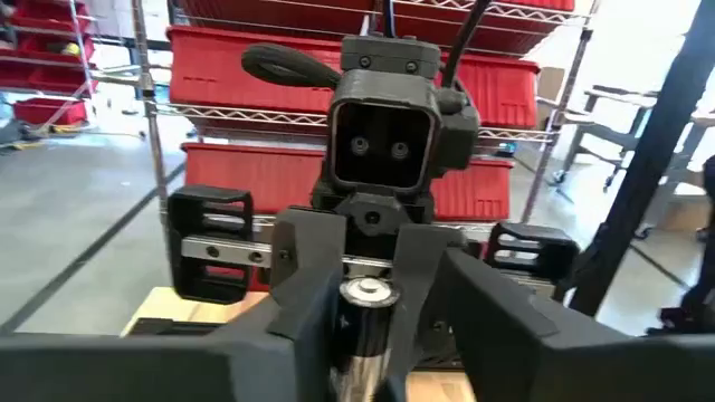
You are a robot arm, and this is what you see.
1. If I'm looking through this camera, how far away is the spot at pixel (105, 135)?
337.4 cm
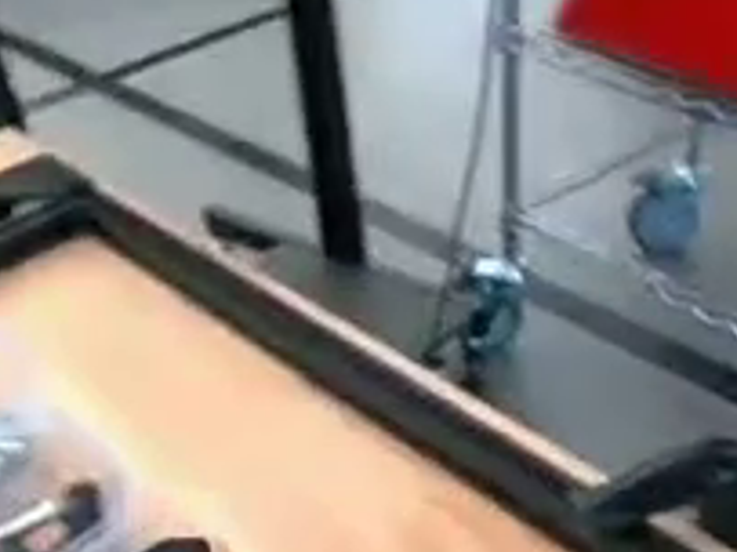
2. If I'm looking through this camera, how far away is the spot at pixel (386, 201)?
225.4 cm
